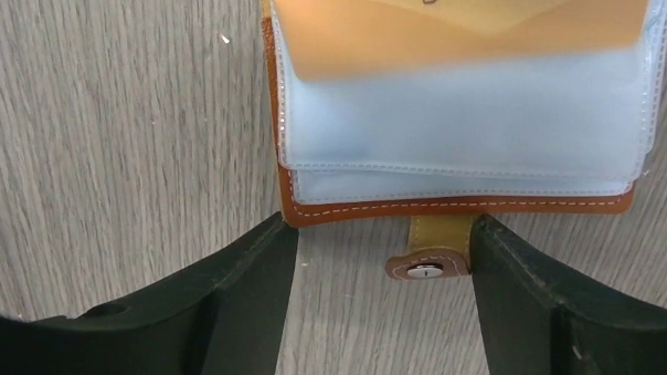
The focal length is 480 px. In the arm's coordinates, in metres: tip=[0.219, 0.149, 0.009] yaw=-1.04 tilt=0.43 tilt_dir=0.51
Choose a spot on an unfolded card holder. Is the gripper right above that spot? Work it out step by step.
Unfolded card holder: at (457, 207)
Where the gripper would land: (380, 219)
Error right in the image ≈ 0.022 m
Error up in the image ≈ 0.012 m
Image right, in the arm's axes = (cos(yaw), sin(yaw)) = (cos(-1.04), sin(-1.04)) = (0.506, -0.862)
Image up, in the arm's axes = (-sin(yaw), cos(yaw)) = (0.862, 0.506)
Move = error right × image right + error up × image up = 0.022 × (0.506, -0.862) + 0.012 × (0.862, 0.506) = (0.021, -0.013) m
New position = tip + move = (0.219, 0.149) + (0.021, -0.013) = (0.240, 0.136) m
Distance to move = √(0.021² + (-0.013)²) = 0.025 m
Lined up (within 0.02 m)? 0.025 ≥ 0.02, so no
